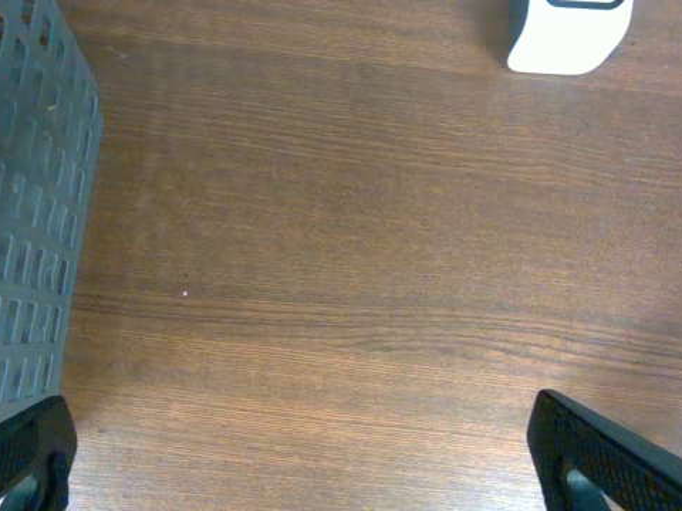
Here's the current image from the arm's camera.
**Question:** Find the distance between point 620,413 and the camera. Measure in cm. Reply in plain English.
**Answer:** From the lens, point 620,413 is about 41.5 cm away.

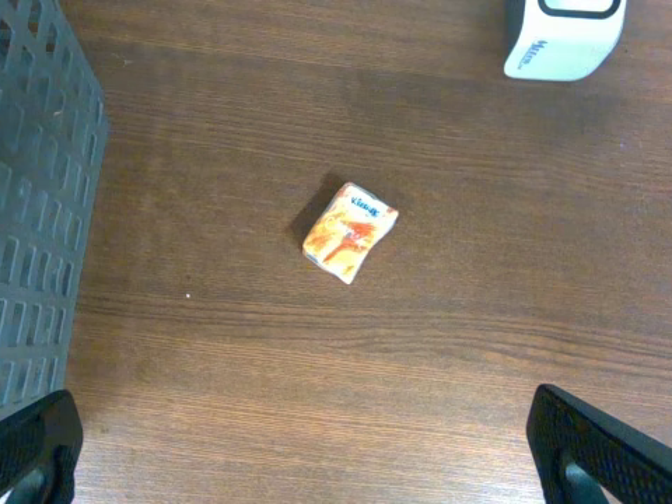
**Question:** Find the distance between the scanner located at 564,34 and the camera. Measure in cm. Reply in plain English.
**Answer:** From the lens, the scanner located at 564,34 is about 41.9 cm away.

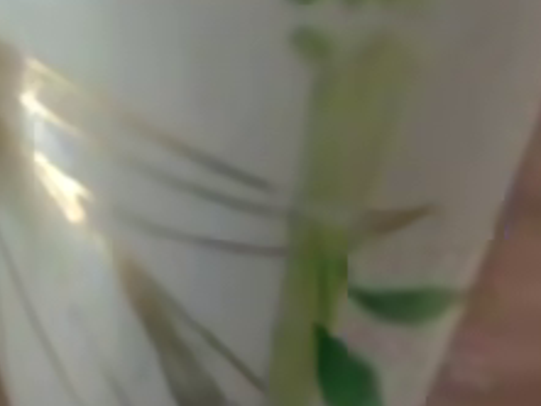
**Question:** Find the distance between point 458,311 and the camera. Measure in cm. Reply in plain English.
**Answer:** From the lens, point 458,311 is about 18.7 cm away.

